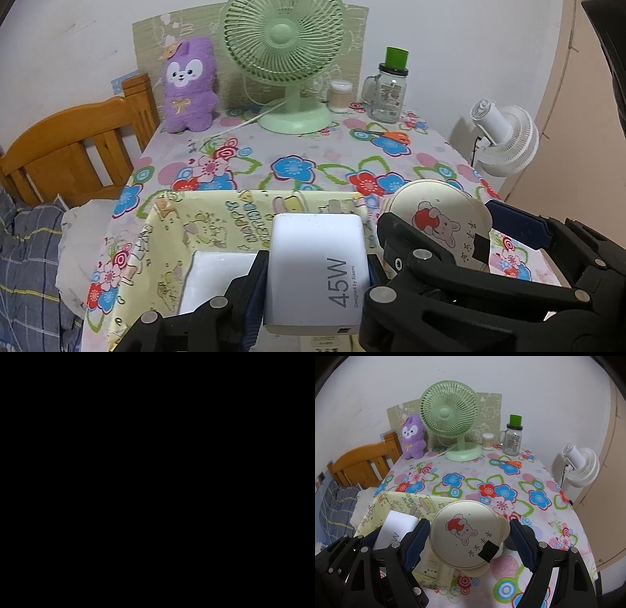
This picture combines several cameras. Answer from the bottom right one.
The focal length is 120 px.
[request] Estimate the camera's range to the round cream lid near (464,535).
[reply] 4.3 inches
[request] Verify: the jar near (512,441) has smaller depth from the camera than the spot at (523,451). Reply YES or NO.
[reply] YES
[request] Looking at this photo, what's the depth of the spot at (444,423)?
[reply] 13.6 inches
